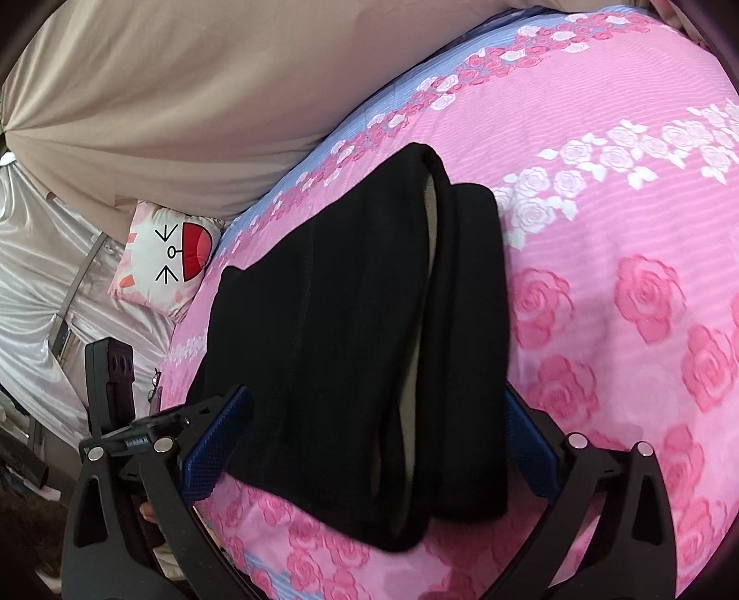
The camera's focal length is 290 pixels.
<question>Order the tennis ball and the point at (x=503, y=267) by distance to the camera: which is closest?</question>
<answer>not in frame</answer>
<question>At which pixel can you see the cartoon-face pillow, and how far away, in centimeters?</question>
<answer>(x=166, y=259), 72.5 centimetres</answer>
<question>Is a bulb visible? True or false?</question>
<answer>false</answer>
